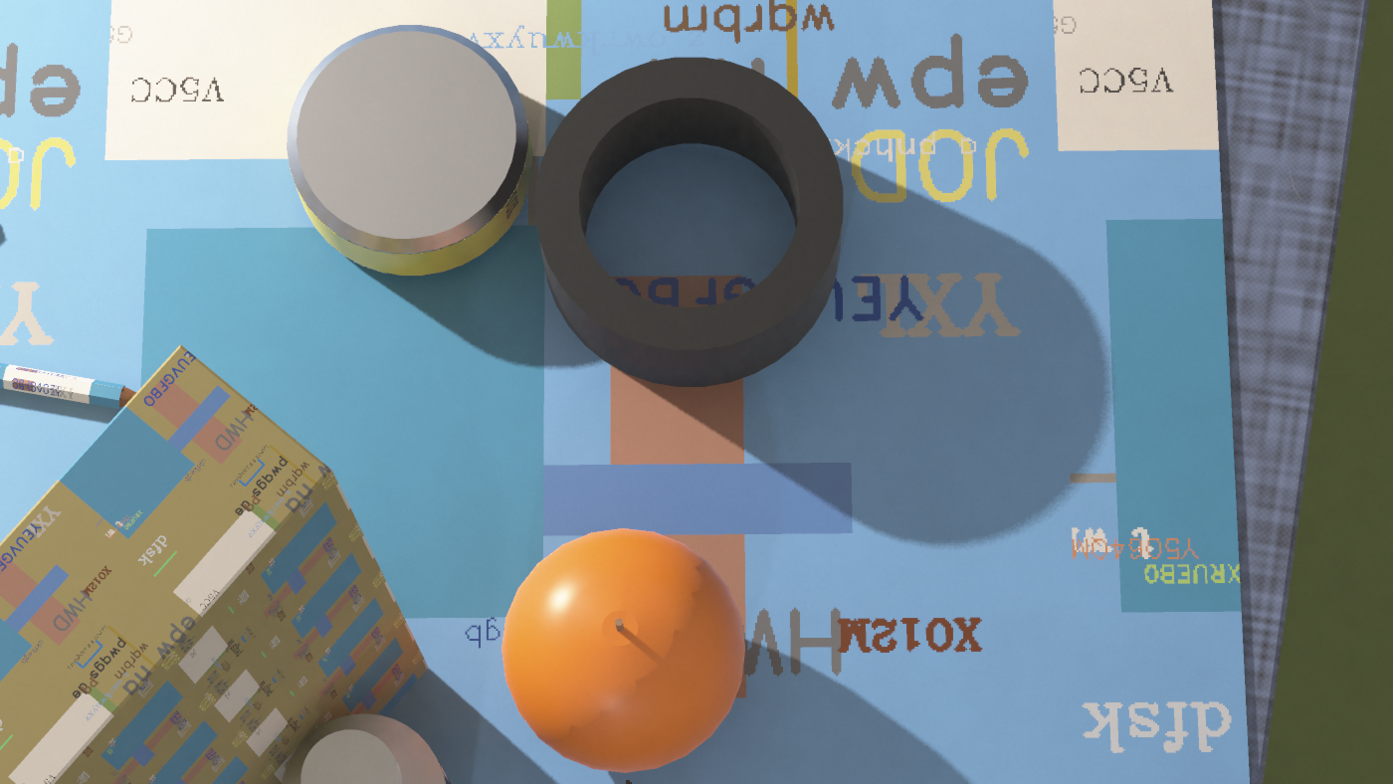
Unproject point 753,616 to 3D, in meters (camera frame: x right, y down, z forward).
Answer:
(0.020, 0.078, 1.175)

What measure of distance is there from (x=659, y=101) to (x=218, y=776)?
296 millimetres

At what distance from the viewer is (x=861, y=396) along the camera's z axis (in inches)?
47.07

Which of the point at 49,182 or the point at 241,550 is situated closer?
the point at 241,550

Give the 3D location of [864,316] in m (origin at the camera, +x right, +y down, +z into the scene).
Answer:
(0.059, -0.027, 1.203)

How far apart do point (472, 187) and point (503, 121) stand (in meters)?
0.03

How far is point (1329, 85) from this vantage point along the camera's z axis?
1.23 metres

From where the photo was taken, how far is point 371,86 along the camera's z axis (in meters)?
1.19

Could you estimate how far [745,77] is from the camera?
117.6 centimetres

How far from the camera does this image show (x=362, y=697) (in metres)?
1.12

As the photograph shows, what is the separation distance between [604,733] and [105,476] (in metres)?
0.26

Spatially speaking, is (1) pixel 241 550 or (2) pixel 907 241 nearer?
(1) pixel 241 550

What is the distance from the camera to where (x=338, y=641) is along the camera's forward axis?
1.03 m

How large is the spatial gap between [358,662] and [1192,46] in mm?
387

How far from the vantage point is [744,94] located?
46.25 inches

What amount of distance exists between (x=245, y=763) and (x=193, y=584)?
164 mm

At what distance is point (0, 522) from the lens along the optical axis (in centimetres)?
118.8

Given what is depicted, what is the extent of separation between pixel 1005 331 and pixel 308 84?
26.1 cm

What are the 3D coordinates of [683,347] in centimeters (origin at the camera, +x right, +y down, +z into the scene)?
(-0.5, -1.5, 115.1)

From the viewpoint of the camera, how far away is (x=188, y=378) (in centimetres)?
90.3
